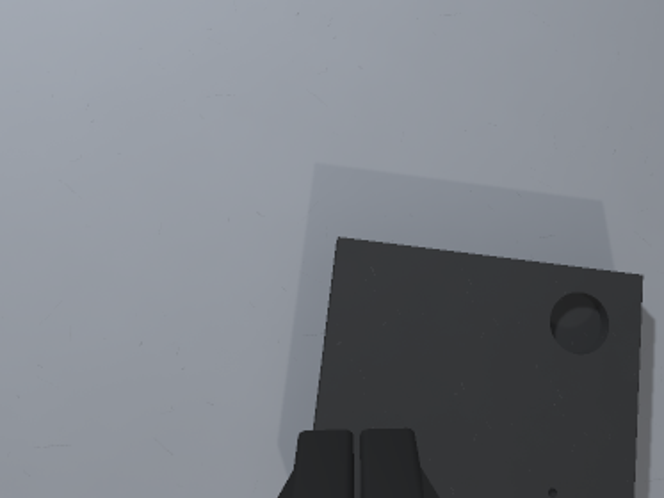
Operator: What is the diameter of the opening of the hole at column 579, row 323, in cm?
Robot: 3.3
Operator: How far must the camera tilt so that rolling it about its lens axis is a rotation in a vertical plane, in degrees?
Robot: 85
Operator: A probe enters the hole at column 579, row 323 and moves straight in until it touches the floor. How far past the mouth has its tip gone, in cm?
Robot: 0.9
